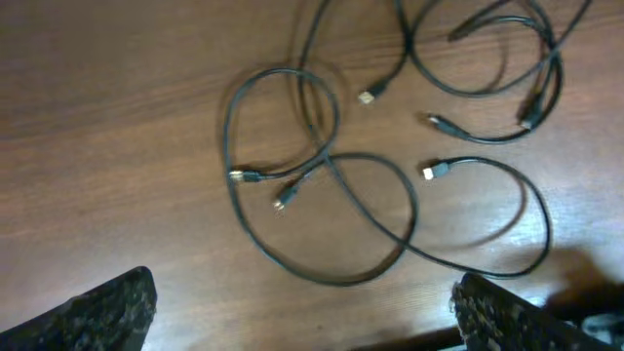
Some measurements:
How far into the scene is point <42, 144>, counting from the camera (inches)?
Somewhere near 14.0 in.

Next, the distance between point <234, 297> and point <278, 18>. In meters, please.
Just about 0.327 m.

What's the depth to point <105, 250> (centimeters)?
About 35.8 cm.

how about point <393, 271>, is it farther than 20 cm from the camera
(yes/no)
yes

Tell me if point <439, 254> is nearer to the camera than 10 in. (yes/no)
no

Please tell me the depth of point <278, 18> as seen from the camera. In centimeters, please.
I'd estimate 36.6 cm.

